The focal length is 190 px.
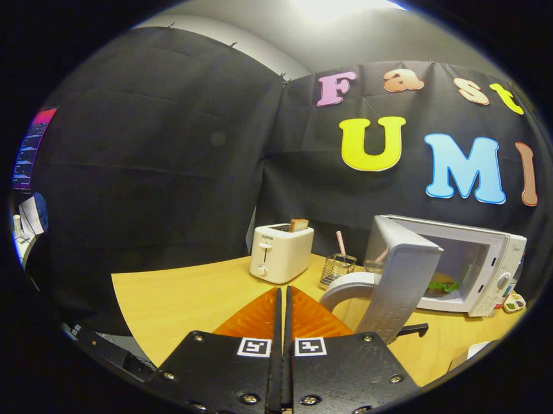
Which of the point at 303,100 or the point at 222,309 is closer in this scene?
the point at 222,309

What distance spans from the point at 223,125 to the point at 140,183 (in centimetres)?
50.4

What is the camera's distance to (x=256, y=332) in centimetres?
7.7

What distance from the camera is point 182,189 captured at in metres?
0.77

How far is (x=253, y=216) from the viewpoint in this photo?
1.06 meters

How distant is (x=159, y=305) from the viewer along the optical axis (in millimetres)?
278

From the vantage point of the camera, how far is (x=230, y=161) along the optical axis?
35.46 inches

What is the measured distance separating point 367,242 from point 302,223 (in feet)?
1.04

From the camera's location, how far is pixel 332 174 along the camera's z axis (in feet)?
2.60

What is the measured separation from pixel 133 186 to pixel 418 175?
1.11m

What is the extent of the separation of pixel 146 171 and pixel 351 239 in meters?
0.91

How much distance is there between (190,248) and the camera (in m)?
0.81

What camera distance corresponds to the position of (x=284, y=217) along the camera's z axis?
93.6cm

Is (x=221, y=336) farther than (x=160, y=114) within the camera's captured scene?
No

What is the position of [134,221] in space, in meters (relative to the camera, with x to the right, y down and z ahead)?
(-0.603, 0.062, 0.633)

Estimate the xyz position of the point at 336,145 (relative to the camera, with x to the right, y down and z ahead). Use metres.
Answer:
(0.269, -0.323, 0.788)

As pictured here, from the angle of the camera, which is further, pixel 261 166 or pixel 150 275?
pixel 261 166

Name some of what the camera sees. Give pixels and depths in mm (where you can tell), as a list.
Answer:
- white toaster [281, 253]: 449 mm
- wire holder [336, 269]
- food [440, 286]: 260 mm
